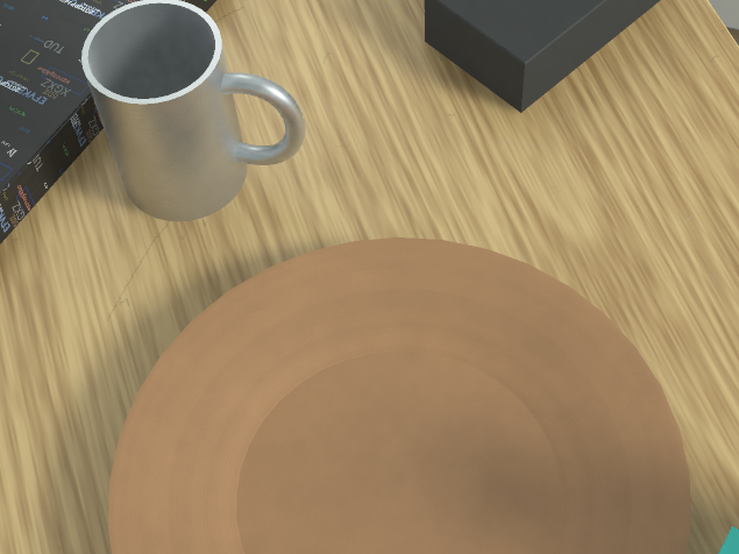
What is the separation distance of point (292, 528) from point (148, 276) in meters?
0.156

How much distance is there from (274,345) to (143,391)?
0.212 ft

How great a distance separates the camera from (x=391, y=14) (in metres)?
0.736

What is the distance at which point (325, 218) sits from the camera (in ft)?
2.173

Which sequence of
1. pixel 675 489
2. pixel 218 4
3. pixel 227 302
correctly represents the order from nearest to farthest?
pixel 675 489
pixel 227 302
pixel 218 4

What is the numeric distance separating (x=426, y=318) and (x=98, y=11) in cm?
25.7

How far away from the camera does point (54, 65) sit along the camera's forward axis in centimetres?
68.9

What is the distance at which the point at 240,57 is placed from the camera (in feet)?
2.374

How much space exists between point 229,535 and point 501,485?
12.1 cm

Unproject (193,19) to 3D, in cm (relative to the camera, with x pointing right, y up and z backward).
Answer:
(-8.4, 12.3, -62.2)

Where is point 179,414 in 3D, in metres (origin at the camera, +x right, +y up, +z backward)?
(-0.086, -0.062, -0.589)

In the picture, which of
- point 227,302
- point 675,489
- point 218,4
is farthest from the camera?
point 218,4

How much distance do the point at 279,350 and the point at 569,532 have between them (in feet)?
0.517

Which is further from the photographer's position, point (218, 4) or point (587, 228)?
point (218, 4)

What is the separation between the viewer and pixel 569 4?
0.680m

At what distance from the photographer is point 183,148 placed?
61.8cm

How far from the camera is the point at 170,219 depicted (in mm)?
665

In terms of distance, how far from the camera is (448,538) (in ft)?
1.848

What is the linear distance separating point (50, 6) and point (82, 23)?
0.077 feet

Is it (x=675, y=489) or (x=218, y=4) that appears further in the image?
(x=218, y=4)

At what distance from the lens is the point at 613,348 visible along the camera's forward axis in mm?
591

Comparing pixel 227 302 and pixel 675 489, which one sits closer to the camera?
pixel 675 489

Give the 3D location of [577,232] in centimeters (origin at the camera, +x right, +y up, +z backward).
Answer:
(10.5, 2.3, -65.0)
